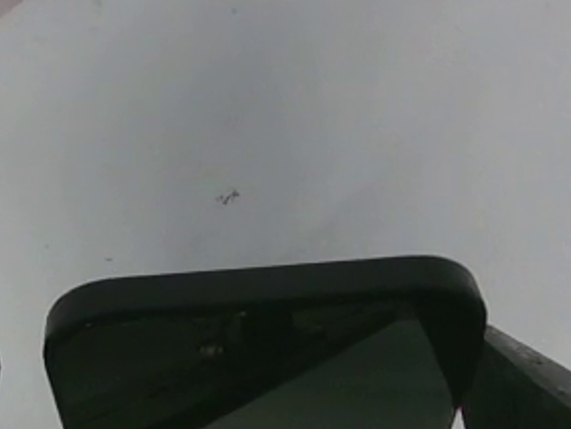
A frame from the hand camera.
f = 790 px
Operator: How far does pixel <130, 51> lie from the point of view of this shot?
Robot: About 0.294 m.
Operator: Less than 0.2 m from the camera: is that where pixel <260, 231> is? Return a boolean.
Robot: False
